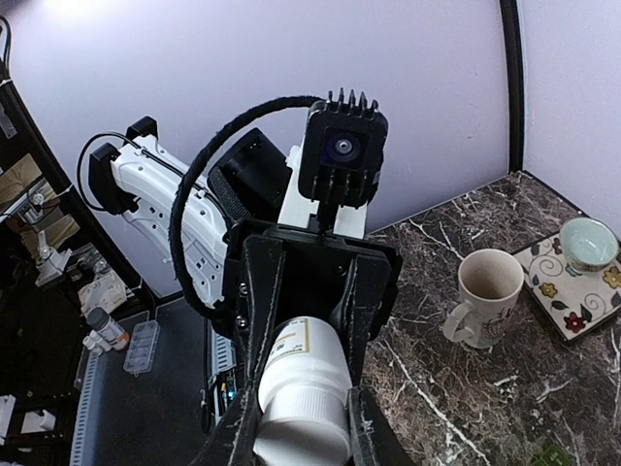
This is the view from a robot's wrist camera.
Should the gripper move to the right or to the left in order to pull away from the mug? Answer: left
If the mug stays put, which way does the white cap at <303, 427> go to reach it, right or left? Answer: right
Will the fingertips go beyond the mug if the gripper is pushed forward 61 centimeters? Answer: yes
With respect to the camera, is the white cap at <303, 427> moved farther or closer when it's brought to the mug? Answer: farther
